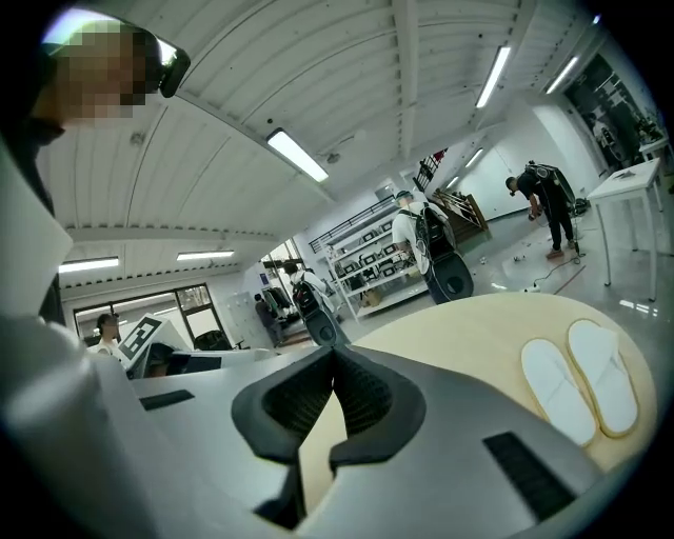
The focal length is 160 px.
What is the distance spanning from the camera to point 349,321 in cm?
360.8

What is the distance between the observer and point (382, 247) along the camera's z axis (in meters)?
3.16

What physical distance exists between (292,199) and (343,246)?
5.021ft

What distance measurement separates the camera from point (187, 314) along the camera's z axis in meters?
3.19

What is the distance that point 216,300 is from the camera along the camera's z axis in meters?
3.91

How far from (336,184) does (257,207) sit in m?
1.75

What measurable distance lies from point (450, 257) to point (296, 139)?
7.447 ft

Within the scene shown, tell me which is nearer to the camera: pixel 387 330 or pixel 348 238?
pixel 387 330

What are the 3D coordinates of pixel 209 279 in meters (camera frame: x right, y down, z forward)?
(-3.588, 0.389, 3.955)

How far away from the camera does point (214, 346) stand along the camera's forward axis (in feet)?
4.77

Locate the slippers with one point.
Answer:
[560, 394]

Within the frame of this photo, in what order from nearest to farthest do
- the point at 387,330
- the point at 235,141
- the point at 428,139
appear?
the point at 387,330
the point at 235,141
the point at 428,139

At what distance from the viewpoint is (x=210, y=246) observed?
3.08 m

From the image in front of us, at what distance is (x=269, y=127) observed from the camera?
1405 mm

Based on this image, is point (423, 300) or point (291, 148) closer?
point (291, 148)

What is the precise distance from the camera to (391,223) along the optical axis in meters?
2.97

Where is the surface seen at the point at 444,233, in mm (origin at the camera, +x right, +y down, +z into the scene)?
(1005, -296, 1244)

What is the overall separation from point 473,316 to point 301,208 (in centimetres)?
380.7
